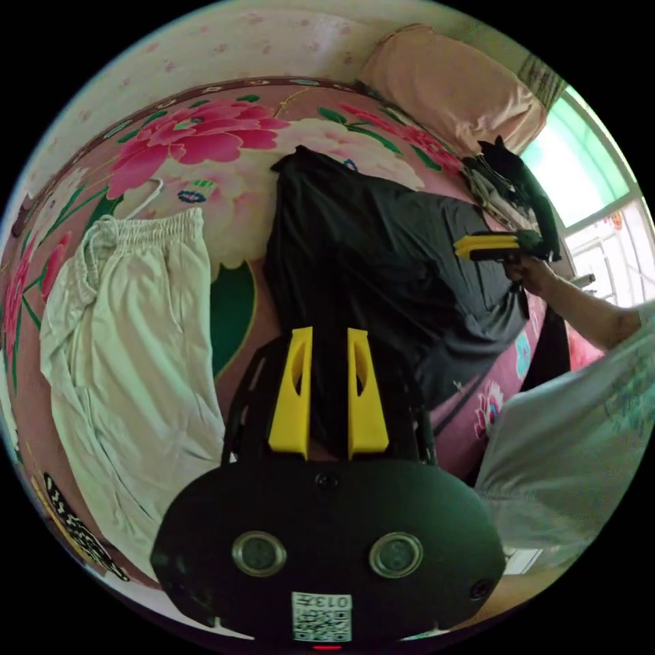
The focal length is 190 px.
<question>What's the difference between how far the point at <477, 361> is and how far the point at <228, 280> is from the camera? Tell me briefly.</question>
<answer>8.9 cm, approximately.</answer>
<question>What's the difference between how far the point at <420, 241> is and how far the point at <232, 387> is from the camera? Tell me briefly.</question>
<answer>12.8 cm, approximately.</answer>
<question>What's the difference between how far the point at <262, 234> is and how far the point at <214, 404> is from the camera? Tell me briefly.</question>
<answer>6.5 cm, approximately.</answer>
<question>Depth of the point at <181, 385> from the viewer? Answer in a sentence.</question>
<answer>It's roughly 16.0 cm from the lens.</answer>
<question>dist the point at <228, 280> to the point at <477, 361>? Tell me briefly.</question>
<answer>Around 42.6 cm, point to point.</answer>
